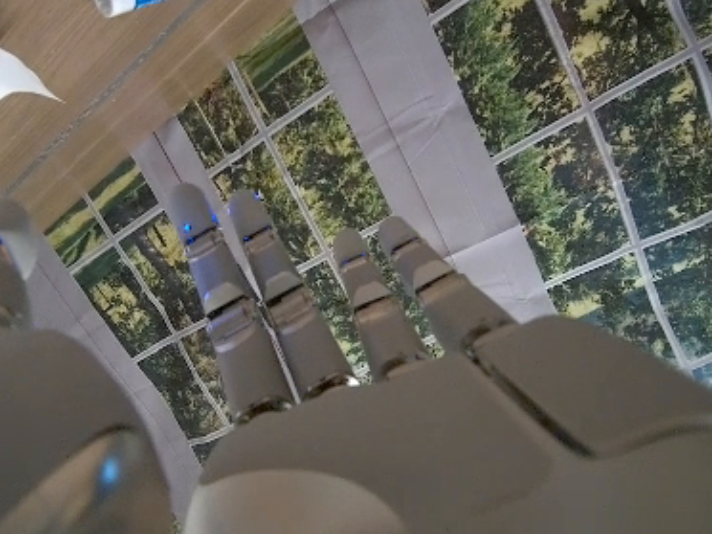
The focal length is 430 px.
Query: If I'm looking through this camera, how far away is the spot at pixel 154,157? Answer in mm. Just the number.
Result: 660
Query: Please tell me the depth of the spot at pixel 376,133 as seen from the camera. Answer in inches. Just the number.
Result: 25.4
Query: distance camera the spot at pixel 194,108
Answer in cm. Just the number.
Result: 64.1
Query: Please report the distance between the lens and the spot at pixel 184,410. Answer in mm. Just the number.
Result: 804
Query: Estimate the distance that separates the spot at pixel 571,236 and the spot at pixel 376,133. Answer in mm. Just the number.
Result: 316
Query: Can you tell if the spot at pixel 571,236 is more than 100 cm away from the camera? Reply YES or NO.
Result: NO.
